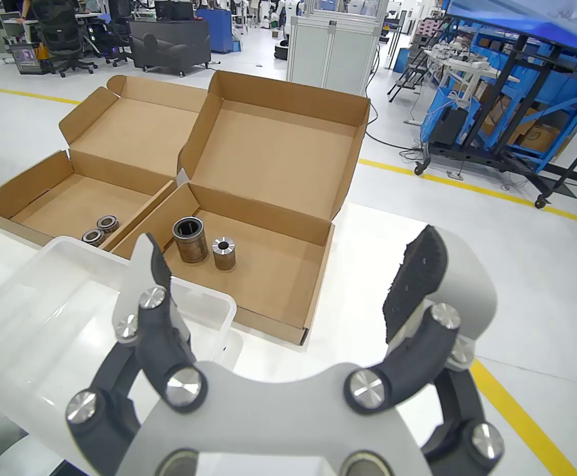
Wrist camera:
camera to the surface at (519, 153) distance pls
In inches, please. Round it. Approximately 71 inches.
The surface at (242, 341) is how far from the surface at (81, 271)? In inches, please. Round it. About 11 inches.
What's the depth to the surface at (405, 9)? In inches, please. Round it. About 140 inches.
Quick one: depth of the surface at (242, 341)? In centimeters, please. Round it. Roughly 37 centimeters from the viewpoint.
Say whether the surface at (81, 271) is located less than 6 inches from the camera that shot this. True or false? False.
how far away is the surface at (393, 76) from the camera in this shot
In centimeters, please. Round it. About 337 centimeters from the camera.
